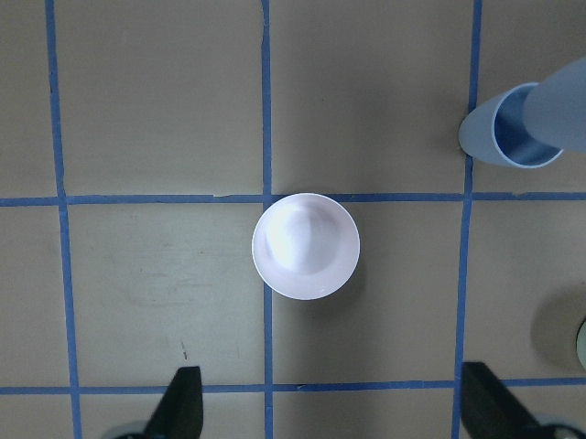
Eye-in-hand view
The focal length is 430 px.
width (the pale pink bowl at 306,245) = 12.0 centimetres.
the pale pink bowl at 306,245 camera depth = 51.4 centimetres.
